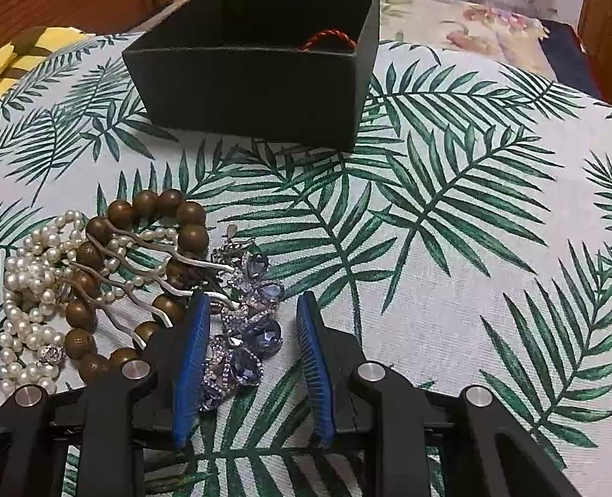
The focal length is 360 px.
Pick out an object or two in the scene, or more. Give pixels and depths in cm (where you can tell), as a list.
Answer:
- open black box [255, 95]: 16.3 cm
- pearl necklace [33, 287]
- palm-leaf tablecloth [459, 229]: 15.2 cm
- silver wavy-pronged hair comb [138, 272]: 14.6 cm

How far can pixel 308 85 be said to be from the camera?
0.495ft

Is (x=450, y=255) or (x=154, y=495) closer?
(x=154, y=495)

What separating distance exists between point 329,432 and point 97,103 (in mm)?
277

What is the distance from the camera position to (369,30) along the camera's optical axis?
16.3cm

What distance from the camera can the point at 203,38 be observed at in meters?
0.222

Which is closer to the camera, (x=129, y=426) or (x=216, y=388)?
(x=129, y=426)

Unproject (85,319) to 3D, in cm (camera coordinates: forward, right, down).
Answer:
(12.5, -8.8, 3.1)

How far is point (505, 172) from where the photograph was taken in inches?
6.67

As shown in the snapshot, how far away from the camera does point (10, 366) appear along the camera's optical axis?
112 mm

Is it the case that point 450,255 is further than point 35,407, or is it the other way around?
point 450,255

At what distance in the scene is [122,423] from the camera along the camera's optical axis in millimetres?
60

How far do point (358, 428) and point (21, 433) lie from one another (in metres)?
0.072

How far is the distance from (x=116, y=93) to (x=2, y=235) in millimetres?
144

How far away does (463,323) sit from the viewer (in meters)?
0.130

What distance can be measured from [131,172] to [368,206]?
0.131m

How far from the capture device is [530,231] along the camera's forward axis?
149 mm

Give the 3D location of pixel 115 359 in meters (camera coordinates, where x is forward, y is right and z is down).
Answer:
(0.114, -0.068, 0.042)
